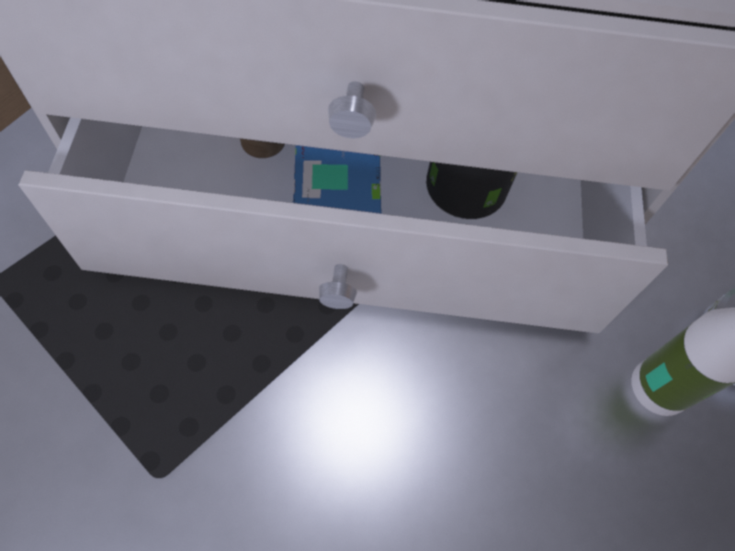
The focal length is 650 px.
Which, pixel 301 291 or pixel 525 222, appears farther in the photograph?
pixel 525 222

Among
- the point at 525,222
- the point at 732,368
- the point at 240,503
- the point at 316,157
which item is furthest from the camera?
the point at 525,222

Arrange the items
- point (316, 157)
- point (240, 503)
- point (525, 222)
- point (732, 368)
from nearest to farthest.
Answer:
point (732, 368) → point (240, 503) → point (316, 157) → point (525, 222)

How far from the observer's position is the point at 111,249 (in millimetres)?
493

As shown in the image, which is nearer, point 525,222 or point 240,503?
point 240,503

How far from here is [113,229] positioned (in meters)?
0.464

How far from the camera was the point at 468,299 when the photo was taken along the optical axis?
502 mm

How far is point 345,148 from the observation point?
17.01 inches

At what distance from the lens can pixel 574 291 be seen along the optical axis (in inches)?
18.52

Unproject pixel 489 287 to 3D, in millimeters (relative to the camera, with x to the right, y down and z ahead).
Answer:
(90, 9, 480)

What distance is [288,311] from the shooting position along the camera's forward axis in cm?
53.5

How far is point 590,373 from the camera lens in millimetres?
528

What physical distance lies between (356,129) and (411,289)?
0.164m

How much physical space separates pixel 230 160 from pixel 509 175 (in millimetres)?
248

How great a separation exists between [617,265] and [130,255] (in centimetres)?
35.4

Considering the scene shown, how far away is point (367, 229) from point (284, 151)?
0.204 m

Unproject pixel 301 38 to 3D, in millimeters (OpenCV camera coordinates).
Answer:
(-35, -128, 351)

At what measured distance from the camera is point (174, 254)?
489 millimetres

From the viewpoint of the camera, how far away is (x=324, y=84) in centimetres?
38.1

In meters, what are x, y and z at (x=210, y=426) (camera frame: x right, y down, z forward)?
(-0.118, 0.114, 0.490)

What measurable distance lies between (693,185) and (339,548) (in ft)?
1.508

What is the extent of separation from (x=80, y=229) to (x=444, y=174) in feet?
0.921
